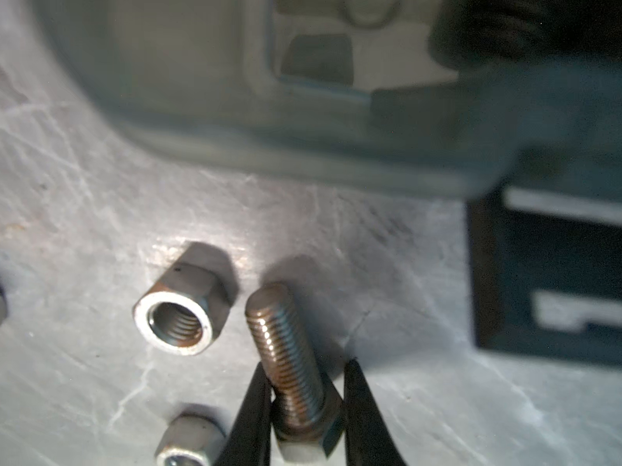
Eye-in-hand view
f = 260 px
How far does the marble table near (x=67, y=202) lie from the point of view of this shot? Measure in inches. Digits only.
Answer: 3
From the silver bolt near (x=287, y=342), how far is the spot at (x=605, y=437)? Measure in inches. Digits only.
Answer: 6
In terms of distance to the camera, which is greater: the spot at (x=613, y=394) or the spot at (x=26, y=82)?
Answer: spot at (x=613, y=394)
